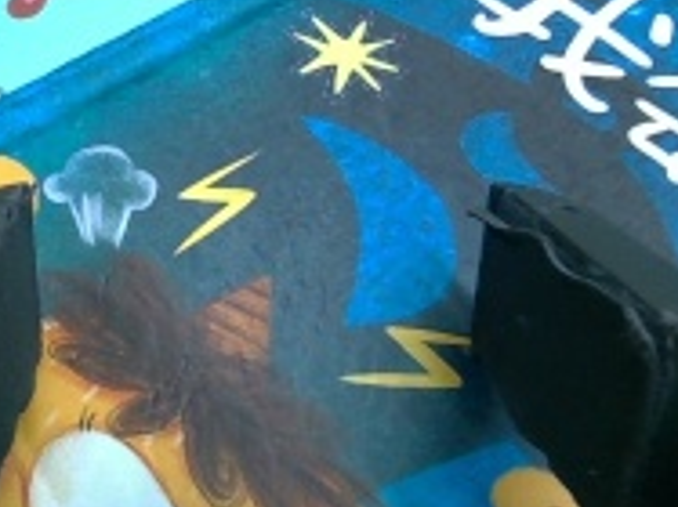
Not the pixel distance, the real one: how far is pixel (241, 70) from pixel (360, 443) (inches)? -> 2.4 in
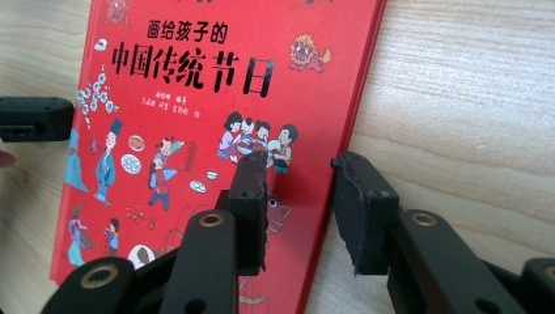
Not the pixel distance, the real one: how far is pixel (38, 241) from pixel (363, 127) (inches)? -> 10.6 in
